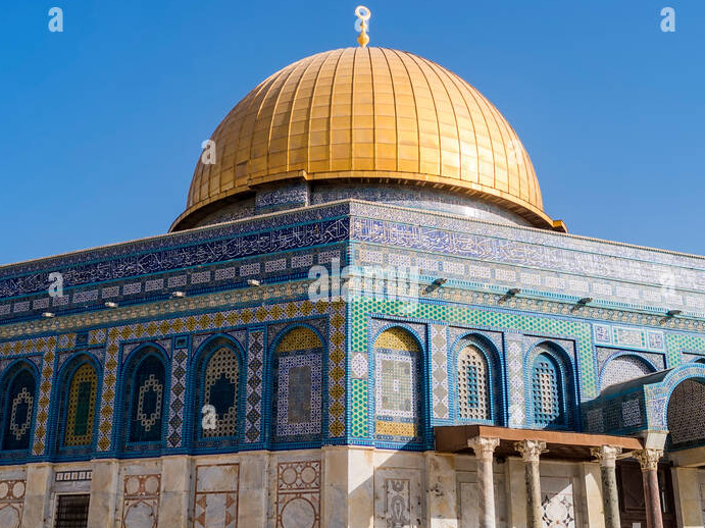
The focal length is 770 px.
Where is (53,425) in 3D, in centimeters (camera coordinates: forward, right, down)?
(1913, -750, 406)

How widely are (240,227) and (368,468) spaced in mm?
6655

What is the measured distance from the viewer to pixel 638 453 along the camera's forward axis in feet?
54.3

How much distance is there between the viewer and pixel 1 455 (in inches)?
775

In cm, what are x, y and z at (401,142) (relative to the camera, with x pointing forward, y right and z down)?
(2075, 131, -320)

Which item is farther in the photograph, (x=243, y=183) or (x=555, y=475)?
(x=243, y=183)

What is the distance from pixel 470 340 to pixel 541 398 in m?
2.22

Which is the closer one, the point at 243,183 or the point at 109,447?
the point at 109,447

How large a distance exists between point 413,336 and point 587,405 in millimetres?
4590

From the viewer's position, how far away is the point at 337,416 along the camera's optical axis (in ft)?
52.2

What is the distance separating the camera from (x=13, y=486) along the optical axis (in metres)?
19.1

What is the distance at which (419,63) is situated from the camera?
23.7 meters

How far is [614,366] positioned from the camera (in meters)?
18.7

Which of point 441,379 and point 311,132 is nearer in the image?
point 441,379

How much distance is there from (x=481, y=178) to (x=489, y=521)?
9.97m

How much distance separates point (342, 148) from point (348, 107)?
4.70ft

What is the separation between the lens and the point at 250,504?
52.7 feet

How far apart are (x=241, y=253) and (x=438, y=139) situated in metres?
6.46

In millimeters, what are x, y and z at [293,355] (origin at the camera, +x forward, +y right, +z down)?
(17062, -1316, 2044)

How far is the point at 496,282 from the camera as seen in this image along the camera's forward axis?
1822cm

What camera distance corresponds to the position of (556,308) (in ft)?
60.8
